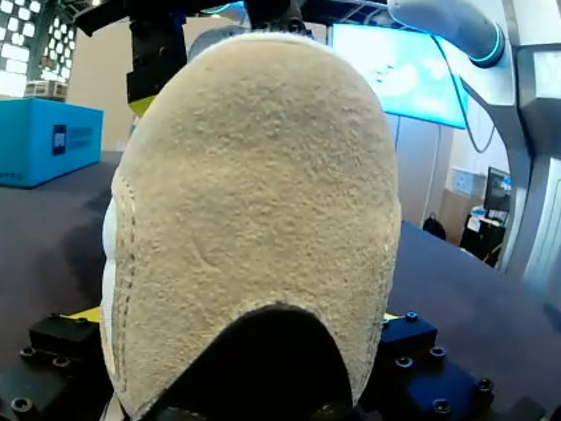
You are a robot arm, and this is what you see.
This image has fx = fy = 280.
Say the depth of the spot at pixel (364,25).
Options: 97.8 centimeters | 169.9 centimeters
169.9 centimeters
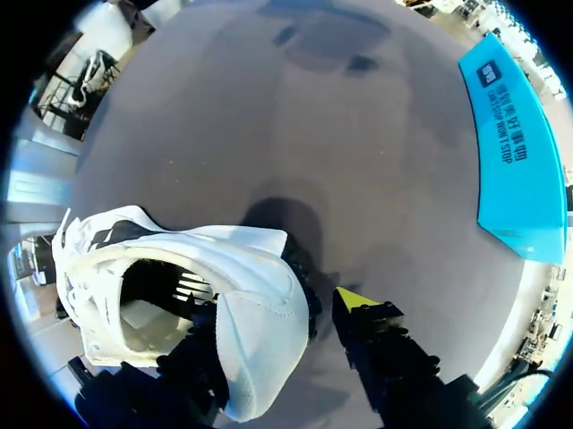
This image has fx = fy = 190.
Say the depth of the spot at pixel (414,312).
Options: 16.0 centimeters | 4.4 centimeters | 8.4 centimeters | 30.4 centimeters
16.0 centimeters
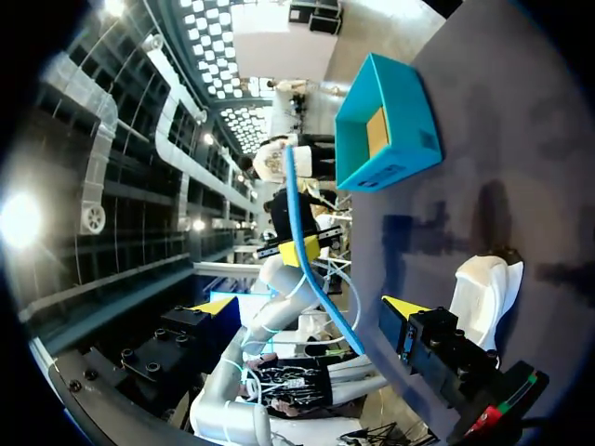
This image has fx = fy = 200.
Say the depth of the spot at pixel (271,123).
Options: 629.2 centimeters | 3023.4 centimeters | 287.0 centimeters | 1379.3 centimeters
629.2 centimeters
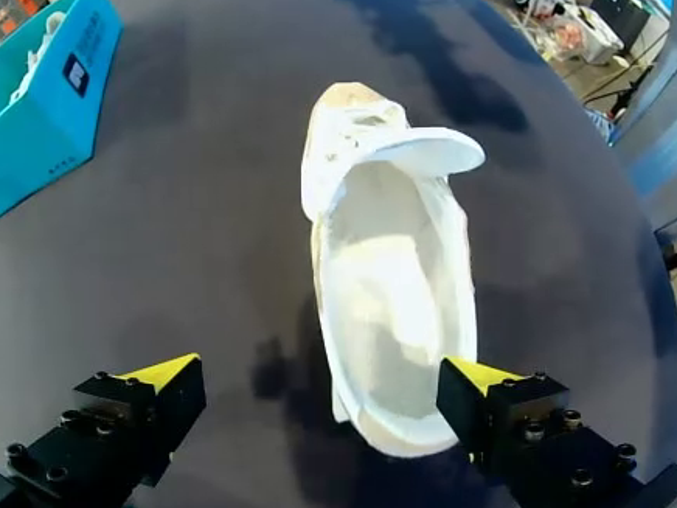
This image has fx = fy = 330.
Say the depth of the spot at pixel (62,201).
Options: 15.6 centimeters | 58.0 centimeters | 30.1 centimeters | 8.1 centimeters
30.1 centimeters
